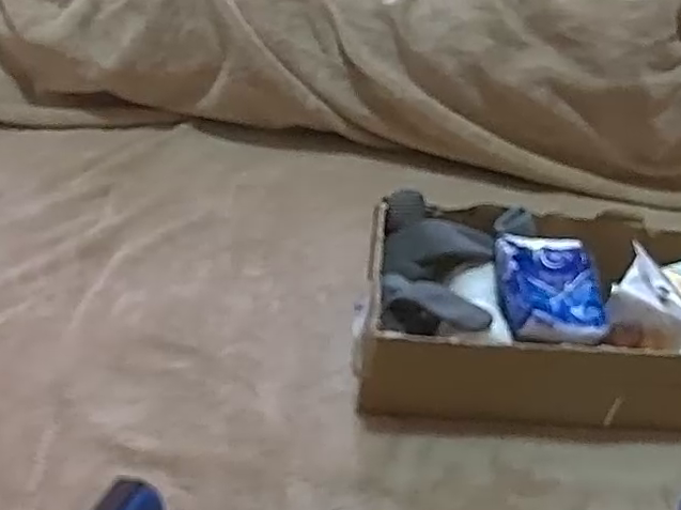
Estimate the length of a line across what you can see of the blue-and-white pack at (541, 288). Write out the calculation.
Physical span ≈ 6.4 cm
Opposite edges: (496, 287), (602, 291)
Span in the image = √((602 - 496)² + (291 - 287)²) = 106 px
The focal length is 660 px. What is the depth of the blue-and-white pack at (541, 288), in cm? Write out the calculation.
Distance from the camera = focal length · physical span / span in the image = 660 · 6.4 / 106 = 39.8 cm
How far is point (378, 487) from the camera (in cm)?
33.7
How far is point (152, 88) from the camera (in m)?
0.58
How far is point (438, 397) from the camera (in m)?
0.36
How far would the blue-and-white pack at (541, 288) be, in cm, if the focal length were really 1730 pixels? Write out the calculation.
Distance from the camera = focal length · physical span / span in the image = 1730 · 6.4 / 106 = 104.5 cm
